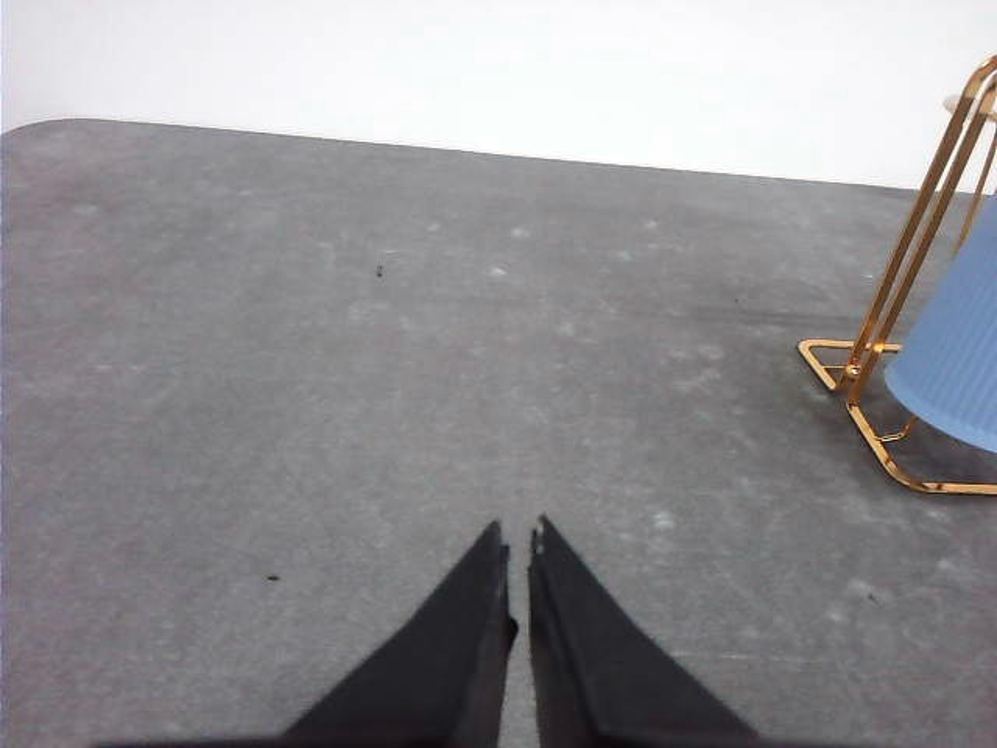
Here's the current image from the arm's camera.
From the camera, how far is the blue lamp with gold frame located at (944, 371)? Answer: 28.9 cm
